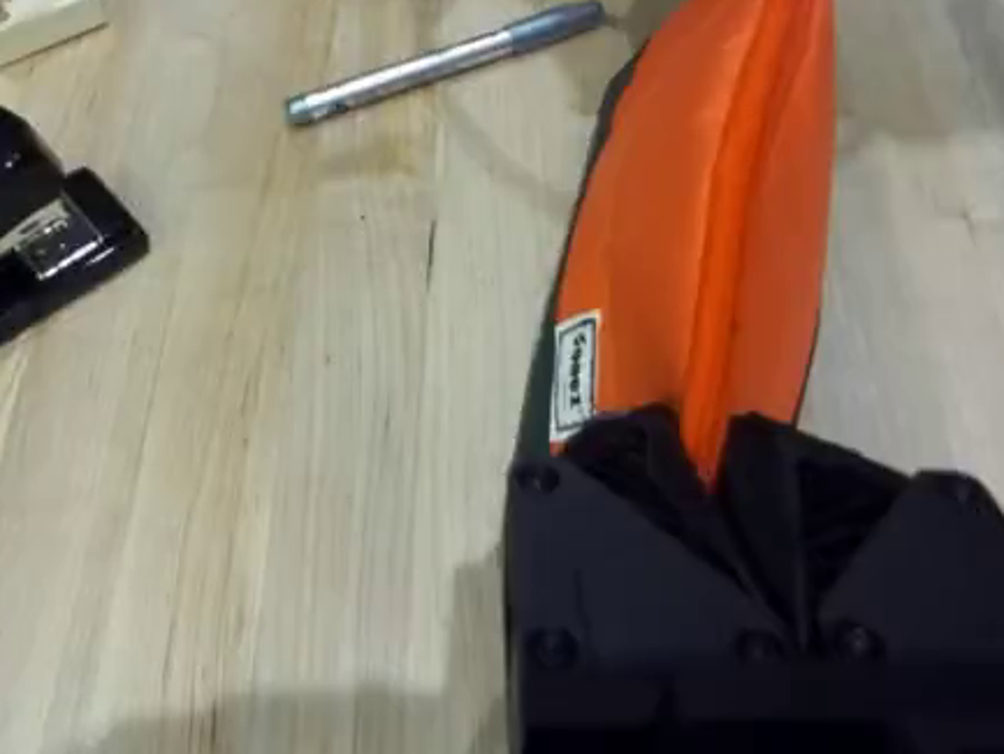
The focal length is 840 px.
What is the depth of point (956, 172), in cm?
34.2
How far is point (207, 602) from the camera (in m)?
0.259
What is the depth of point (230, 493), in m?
0.274
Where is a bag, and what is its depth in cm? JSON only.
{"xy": [715, 242], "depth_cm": 21.7}
